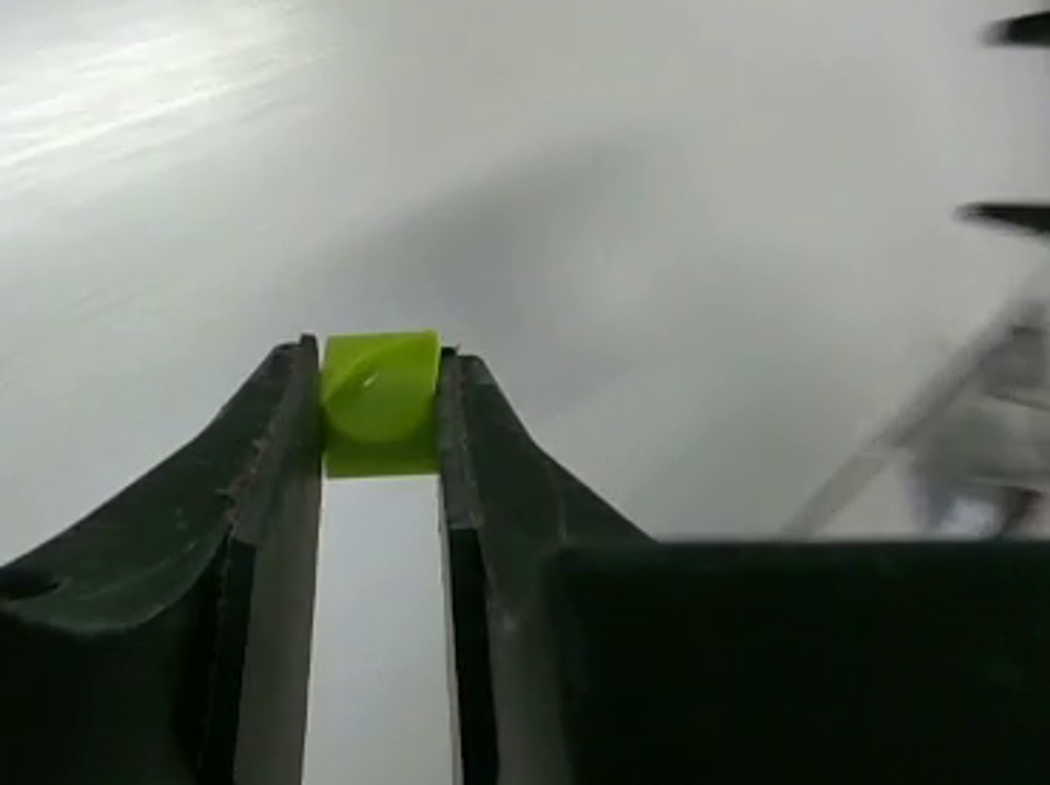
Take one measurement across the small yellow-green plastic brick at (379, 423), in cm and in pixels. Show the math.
Physical span ~ 1.8 cm
Opposite edges: (379, 334), (379, 476)
Span in the image = 476 - 334 = 142 px
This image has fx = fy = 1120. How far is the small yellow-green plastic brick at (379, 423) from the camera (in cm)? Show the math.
Distance = focal length * physical span / span in the image = 1120 * 1.8 / 142 = 14.2 cm
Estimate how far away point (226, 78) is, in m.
0.405
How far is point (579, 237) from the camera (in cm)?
50.4
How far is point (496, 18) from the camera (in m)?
0.480
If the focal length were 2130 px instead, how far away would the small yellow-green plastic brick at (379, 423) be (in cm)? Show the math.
Distance = focal length * physical span / span in the image = 2130 * 1.8 / 142 = 27.0 cm
